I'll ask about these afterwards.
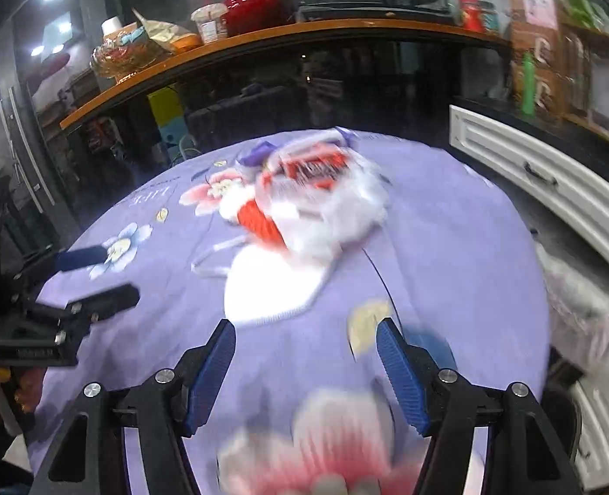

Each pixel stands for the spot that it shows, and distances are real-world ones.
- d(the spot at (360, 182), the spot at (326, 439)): 21.9 centimeters
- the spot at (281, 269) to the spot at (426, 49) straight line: 145.9 centimeters
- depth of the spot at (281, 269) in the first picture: 23.8 centimeters
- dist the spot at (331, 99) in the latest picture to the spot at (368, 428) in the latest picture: 198.8 centimeters
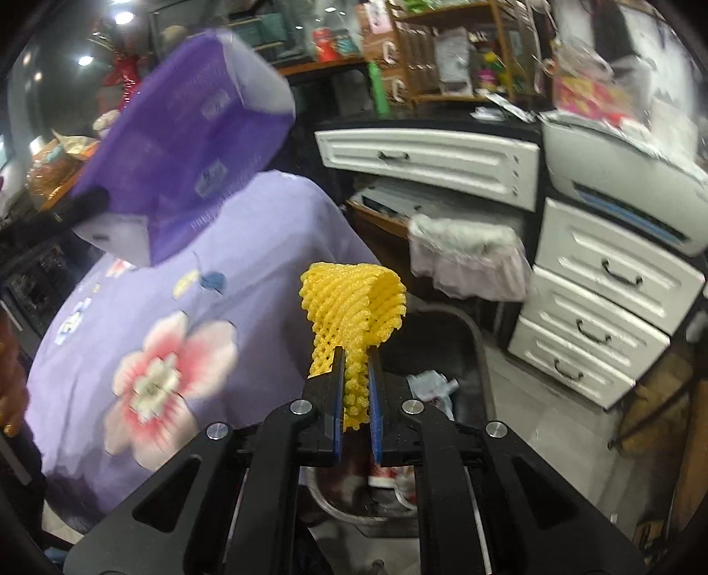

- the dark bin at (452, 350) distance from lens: 40.2 centimeters
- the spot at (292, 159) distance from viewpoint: 160.8 centimeters
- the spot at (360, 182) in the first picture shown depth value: 25.2 centimeters
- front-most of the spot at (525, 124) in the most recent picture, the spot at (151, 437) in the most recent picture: the spot at (151, 437) in the most recent picture
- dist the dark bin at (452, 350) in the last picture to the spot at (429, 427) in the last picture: 36.4 centimeters
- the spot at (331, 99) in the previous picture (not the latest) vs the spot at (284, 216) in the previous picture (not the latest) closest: the spot at (284, 216) in the previous picture (not the latest)
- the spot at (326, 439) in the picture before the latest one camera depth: 12.7 centimeters
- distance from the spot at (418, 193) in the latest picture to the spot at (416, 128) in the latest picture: 33.1 centimeters
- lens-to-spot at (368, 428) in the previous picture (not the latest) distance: 12.7 centimeters
